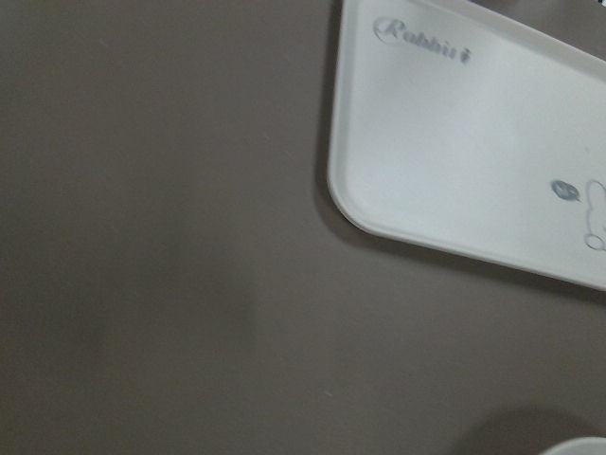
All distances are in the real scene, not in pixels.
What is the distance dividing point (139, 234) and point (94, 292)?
3.8 cm

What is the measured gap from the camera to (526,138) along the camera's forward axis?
36.3 centimetres

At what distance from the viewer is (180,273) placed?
0.243m

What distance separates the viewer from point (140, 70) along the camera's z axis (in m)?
0.271

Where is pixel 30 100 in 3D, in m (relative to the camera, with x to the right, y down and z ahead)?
(-0.152, -0.072, 0.244)

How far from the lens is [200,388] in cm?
22.9

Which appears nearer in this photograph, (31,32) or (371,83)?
(31,32)

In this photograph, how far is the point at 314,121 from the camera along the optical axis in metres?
0.302

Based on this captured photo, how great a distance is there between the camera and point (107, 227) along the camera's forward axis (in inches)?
9.36

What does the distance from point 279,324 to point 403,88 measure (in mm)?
203

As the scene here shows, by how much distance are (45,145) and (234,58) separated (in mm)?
130

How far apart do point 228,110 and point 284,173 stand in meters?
0.054

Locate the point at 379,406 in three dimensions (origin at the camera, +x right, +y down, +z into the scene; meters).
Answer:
(0.044, 0.102, 0.256)

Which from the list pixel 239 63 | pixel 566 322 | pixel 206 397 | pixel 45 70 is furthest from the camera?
pixel 566 322

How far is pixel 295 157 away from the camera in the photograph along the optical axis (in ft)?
0.947

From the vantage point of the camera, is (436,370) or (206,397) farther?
(436,370)

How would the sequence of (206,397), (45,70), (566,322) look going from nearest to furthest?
(206,397) < (45,70) < (566,322)

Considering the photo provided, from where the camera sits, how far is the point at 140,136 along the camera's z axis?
0.848 ft

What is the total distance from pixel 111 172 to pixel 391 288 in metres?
0.182

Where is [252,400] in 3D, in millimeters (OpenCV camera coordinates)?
(-27, 91, 235)

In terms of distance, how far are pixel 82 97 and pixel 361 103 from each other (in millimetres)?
181

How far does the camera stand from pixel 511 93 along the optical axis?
373 millimetres

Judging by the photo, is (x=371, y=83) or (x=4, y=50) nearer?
(x=4, y=50)
